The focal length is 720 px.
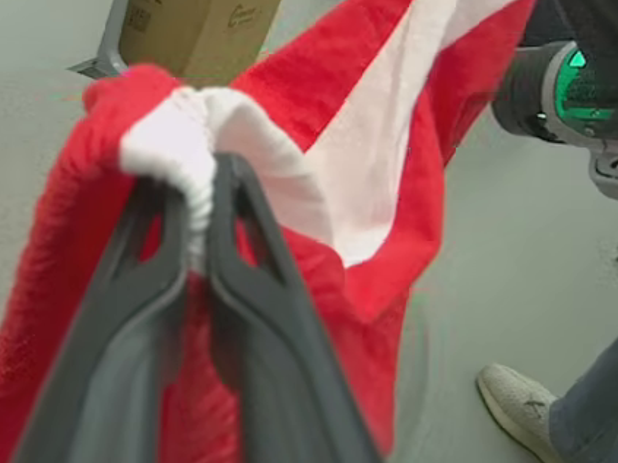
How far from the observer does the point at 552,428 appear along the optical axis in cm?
102.9

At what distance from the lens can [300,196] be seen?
144 mm

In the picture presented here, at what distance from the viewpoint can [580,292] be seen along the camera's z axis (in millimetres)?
1542

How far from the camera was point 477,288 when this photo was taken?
1.372 meters

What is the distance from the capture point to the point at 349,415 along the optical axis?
0.232 ft

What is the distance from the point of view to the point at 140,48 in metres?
1.338

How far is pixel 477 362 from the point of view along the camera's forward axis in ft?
3.895
